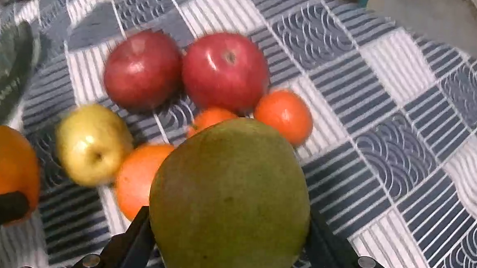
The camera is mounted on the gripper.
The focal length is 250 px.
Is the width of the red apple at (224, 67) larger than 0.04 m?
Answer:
yes
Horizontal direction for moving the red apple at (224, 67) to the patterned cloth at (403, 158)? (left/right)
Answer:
right
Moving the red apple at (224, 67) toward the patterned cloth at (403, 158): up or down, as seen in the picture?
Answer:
down
